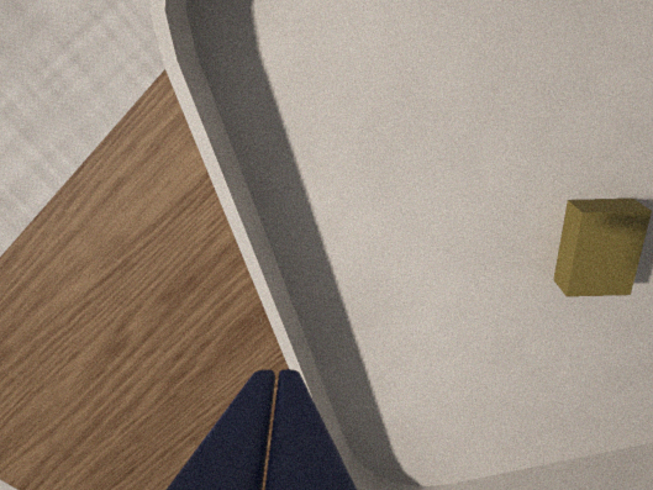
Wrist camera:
- What distance separates the block located at (600, 246) from the camera? (Unit: cm) Format: JSON
- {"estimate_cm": 21.3}
- What's the depth to the spot at pixel (435, 193)? (Unit: cm) Format: JSON
- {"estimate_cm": 21.9}
- What is the distance between the tray located at (449, 206) and the spot at pixel (431, 49), measured point to point? (Unit: cm) Format: JSON
- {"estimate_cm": 6.3}
- Camera distance of the spot at pixel (431, 49)? (Unit: cm) Format: JSON
- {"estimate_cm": 19.5}
- Tell me the distance from the viewpoint to the tray located at (449, 206). (Unit: cm) Format: JSON
- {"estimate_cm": 22.2}
- Of the spot at pixel (544, 22) and the spot at pixel (421, 249), which has the smaller depth? Format: JSON
- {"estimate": "spot at pixel (544, 22)"}
- The spot at pixel (427, 481) is less than 20 cm from camera, true? Format: JSON
- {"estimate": false}
